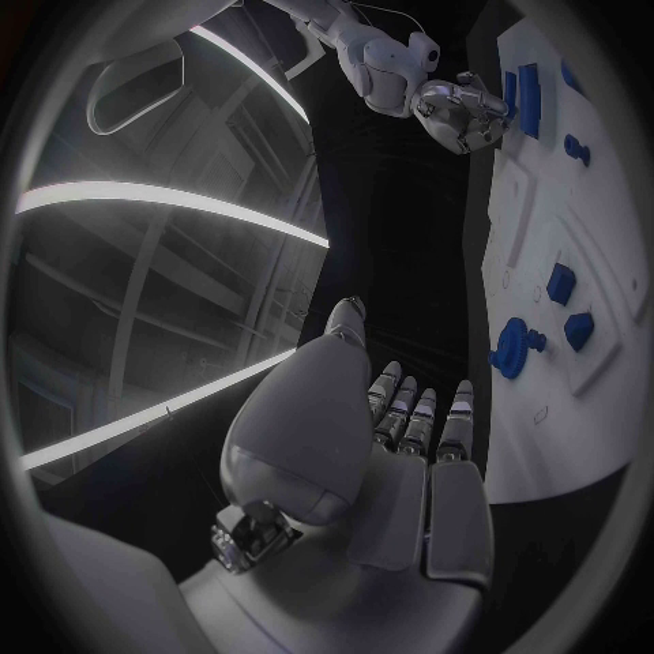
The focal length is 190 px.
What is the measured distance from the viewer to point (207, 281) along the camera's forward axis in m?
1.761

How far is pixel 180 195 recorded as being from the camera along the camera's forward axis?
0.928m
